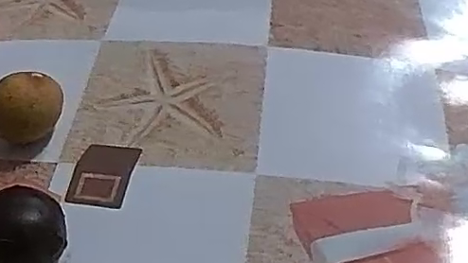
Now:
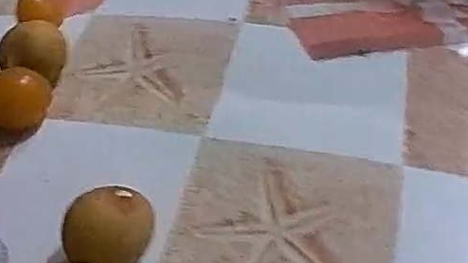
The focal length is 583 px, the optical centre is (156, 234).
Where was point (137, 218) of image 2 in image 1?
[47, 91]
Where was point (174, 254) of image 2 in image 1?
[81, 123]
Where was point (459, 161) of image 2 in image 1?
[317, 41]
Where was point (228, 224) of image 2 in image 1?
[124, 98]
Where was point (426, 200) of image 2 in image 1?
[289, 69]
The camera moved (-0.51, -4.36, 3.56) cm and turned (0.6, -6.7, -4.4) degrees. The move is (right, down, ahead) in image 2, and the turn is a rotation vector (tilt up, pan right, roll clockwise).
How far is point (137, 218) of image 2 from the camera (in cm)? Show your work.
Match in image 1: (47, 91)
Lens distortion: too large to triangulate
Depth by eye: about 15.5 cm
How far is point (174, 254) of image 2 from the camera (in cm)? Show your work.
Match in image 1: (81, 123)
Lens distortion: small
Without the rotation = (81, 123) rotated by (-0.6, 6.7, 4.4) degrees = (158, 127)
Disparity in y = 127 - 254 = -127 px
Pixels from centre = 127 - 234 = -107 px
Depth = (focal length * move down - pixels from centre * move ahead) / disparity = (583 * (-4.36) - (-107) * 3.56) / (-127) = (-2541.88 - (-380.92)) / (-127) = -2160.96 / (-127) = 17.0 cm
